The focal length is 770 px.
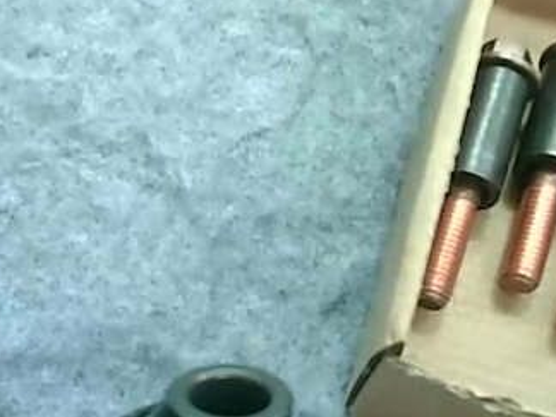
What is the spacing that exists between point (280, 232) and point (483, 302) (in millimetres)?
53

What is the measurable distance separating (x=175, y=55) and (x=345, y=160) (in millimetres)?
57

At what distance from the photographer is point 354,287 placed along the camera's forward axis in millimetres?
192

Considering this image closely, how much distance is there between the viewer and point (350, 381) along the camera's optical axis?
16.9cm

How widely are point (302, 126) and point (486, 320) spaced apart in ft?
0.233

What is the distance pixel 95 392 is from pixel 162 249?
0.128ft

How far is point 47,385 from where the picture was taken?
0.175 m

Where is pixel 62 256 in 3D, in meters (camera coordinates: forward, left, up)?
(0.190, 0.053, -0.012)

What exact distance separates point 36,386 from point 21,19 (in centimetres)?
10.7

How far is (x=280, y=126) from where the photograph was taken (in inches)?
8.38

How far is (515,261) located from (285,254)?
0.183 ft

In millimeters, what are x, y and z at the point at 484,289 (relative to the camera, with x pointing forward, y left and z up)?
(192, -51, -20)

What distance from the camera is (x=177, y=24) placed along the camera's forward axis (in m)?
0.227

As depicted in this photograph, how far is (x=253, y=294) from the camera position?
0.189m

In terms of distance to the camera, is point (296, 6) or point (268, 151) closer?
point (268, 151)

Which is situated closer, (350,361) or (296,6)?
(350,361)

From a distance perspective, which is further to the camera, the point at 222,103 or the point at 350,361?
the point at 222,103

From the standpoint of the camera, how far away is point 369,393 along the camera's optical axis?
0.514 feet

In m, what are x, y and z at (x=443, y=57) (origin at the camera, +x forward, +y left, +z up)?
(0.207, -0.043, 0.039)

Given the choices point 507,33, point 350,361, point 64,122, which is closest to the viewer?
point 350,361

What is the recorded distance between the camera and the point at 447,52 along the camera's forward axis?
195 millimetres

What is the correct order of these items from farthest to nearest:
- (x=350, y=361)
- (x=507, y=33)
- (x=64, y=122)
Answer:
(x=507, y=33) > (x=64, y=122) > (x=350, y=361)

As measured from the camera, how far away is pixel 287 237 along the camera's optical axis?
7.76 inches
